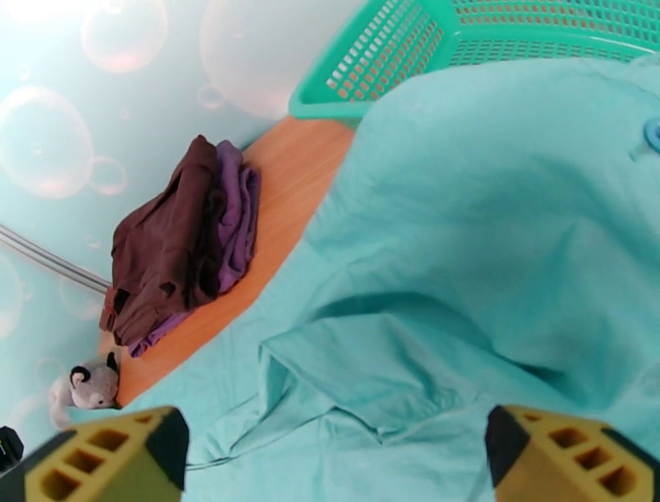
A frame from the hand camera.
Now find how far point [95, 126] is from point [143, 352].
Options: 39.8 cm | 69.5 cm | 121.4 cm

39.8 cm

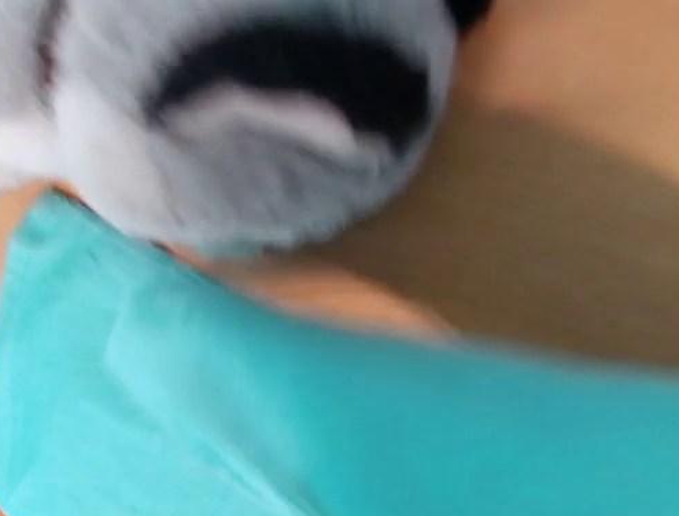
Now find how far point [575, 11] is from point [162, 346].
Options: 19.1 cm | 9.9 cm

19.1 cm

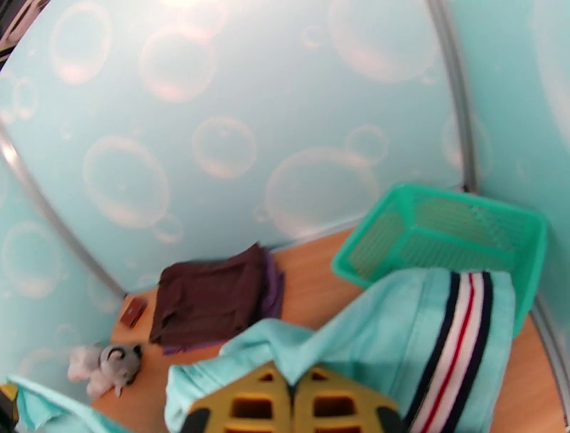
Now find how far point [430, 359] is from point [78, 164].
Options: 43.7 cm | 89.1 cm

89.1 cm

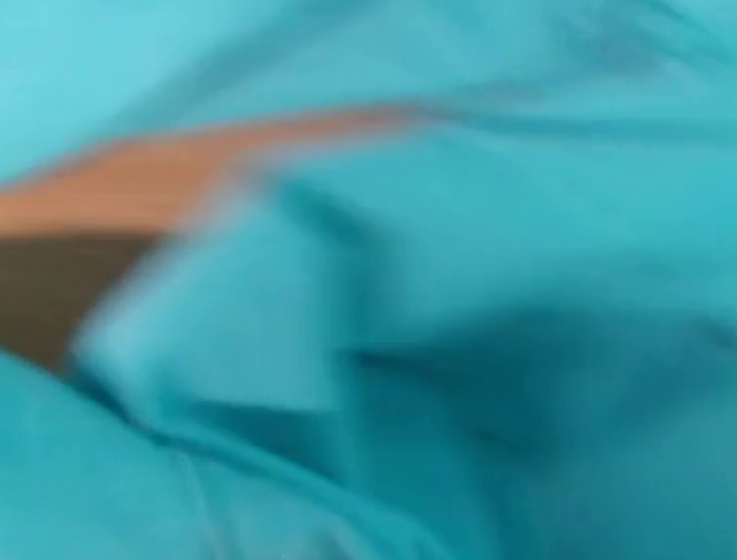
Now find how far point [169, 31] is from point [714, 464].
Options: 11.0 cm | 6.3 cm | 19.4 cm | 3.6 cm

19.4 cm

